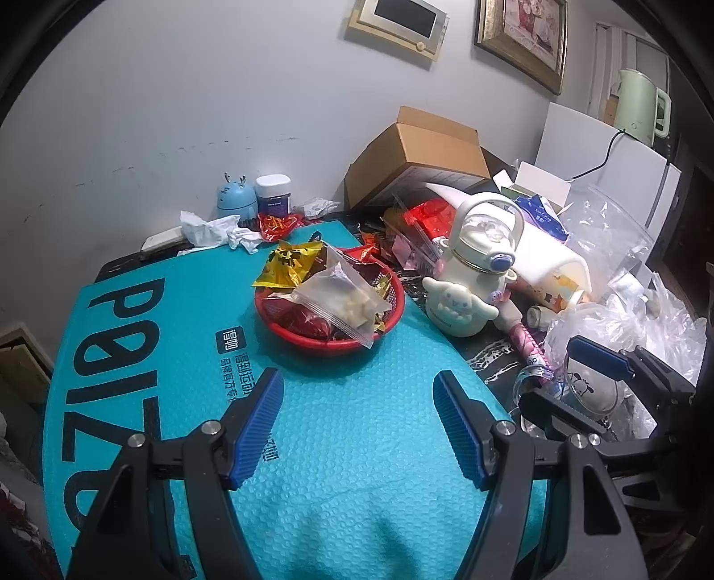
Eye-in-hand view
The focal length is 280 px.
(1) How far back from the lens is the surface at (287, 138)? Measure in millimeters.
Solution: 486
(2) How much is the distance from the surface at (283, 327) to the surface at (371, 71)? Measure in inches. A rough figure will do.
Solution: 22
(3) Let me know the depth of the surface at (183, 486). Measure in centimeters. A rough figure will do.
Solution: 18
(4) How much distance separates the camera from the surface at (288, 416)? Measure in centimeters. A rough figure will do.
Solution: 26
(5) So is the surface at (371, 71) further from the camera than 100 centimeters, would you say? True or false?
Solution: false
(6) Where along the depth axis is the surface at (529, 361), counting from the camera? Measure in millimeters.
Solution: 323
